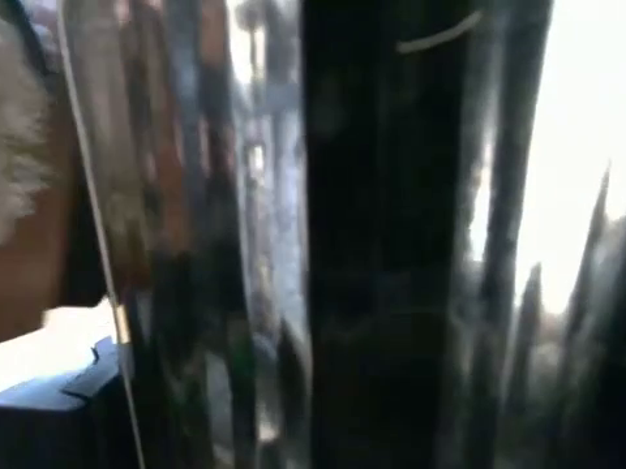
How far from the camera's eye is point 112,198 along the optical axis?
0.057 metres

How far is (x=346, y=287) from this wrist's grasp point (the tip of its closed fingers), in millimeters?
59

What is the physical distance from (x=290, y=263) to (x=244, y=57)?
0.080 feet

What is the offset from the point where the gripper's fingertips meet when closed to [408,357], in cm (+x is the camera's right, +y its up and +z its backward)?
(0.1, 0.2, 5.5)

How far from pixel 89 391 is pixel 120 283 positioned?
15 millimetres

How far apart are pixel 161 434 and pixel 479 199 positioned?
59 millimetres

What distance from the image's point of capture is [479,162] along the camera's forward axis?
0.047 meters

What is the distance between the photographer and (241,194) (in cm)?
5.1

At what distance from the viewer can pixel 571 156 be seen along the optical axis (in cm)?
4.7

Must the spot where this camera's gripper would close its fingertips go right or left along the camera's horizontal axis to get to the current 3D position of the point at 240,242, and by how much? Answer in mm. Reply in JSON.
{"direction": "left", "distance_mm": 20}

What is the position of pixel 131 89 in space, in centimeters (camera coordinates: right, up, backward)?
(-2.2, 1.8, -5.1)

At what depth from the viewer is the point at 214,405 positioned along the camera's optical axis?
0.201ft

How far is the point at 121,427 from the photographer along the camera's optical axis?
66 millimetres

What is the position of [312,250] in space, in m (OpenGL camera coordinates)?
(0.000, -0.002, -0.051)

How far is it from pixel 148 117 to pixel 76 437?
0.042 metres

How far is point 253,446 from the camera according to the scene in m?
0.061

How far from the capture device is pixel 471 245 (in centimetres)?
5.0

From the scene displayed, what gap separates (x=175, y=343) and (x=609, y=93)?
0.204 feet

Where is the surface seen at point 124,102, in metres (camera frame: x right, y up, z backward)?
(-0.023, 0.016, -0.052)

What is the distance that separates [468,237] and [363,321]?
0.64 inches

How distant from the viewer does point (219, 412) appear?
2.41 inches
